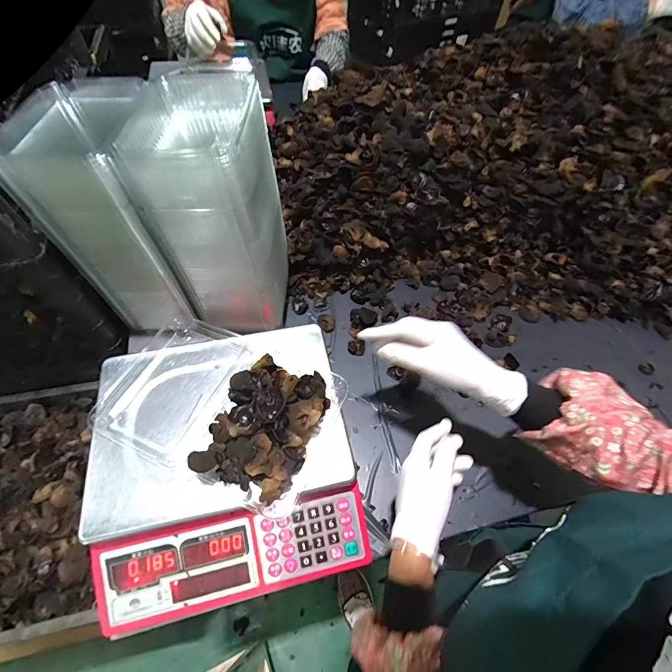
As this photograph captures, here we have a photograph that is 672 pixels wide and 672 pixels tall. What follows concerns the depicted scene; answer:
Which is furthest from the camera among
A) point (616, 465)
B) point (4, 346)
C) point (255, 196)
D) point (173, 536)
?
point (4, 346)

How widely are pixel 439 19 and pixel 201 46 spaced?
4.302ft

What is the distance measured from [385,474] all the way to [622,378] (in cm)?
44.4

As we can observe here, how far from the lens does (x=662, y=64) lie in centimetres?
68.3

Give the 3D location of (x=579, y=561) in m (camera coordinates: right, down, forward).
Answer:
(0.160, 0.148, 0.237)

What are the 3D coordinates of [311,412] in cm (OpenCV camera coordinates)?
(-2.8, 8.6, 40.5)

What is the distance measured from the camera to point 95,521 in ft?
1.24

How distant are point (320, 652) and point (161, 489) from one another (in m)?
0.96

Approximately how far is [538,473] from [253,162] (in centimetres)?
56.9

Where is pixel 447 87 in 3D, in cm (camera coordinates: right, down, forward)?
(21.1, -47.3, 68.6)

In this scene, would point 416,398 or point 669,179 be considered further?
point 669,179

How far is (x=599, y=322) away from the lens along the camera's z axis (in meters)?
0.67

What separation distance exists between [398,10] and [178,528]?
77.76 inches

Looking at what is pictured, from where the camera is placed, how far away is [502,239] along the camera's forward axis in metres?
0.69

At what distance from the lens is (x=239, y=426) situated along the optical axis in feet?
1.29

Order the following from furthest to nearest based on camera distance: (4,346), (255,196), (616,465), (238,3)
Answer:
(238,3) > (4,346) > (255,196) > (616,465)

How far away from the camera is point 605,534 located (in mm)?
245

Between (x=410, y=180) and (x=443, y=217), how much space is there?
0.323 ft

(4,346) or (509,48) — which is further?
(509,48)

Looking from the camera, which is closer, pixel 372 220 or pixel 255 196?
pixel 255 196

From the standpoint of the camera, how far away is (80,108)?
18.15 inches

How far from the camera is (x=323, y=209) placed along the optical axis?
2.133 ft

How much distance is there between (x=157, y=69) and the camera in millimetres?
934
